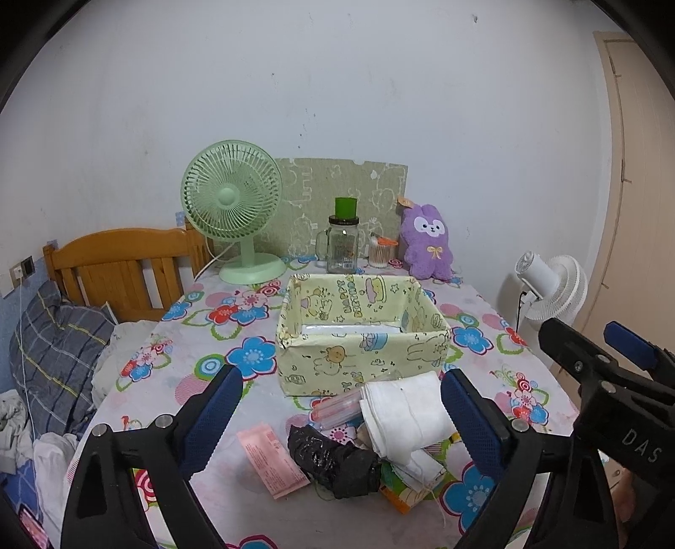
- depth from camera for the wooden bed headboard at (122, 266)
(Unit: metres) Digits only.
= 0.665
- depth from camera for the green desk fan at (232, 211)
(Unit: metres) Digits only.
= 0.459
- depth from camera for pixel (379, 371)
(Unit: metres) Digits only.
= 0.288
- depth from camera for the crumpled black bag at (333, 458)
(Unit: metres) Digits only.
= 0.199
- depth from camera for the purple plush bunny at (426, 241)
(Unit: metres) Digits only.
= 0.631
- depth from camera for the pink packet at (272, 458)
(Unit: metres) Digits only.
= 0.215
